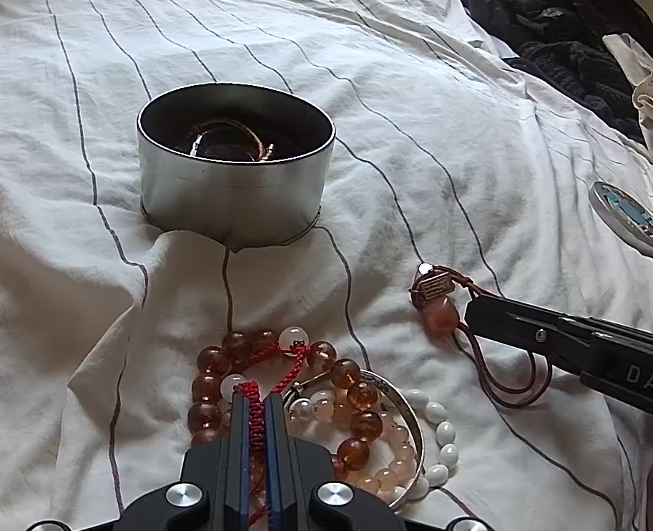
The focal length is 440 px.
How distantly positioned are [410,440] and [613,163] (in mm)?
515

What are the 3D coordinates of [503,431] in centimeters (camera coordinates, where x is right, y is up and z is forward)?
(7.9, -6.9, 17.1)

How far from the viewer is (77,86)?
0.26 meters

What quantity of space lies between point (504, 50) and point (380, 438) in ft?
2.65

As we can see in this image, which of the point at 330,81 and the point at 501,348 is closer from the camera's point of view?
the point at 501,348

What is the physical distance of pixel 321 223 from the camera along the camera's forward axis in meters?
0.23

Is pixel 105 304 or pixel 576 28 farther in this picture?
pixel 576 28

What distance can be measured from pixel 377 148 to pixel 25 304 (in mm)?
225

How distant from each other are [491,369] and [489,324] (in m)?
0.03

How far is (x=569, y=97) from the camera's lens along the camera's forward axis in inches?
23.80

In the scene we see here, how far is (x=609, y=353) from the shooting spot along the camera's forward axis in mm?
132

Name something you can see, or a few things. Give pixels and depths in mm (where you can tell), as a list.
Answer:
- silver bangle (409, 414)
- pale pink bead bracelet (384, 475)
- round flat lid (631, 214)
- amber bead bracelet (273, 364)
- round metal tin (235, 174): 178 mm

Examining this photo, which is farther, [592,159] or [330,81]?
[592,159]

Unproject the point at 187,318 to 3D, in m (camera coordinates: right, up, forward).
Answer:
(-0.053, -0.020, 0.164)

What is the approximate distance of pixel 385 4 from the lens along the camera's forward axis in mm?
670

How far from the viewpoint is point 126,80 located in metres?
0.29

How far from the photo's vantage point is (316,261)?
0.640 feet

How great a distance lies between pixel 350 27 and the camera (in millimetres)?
591
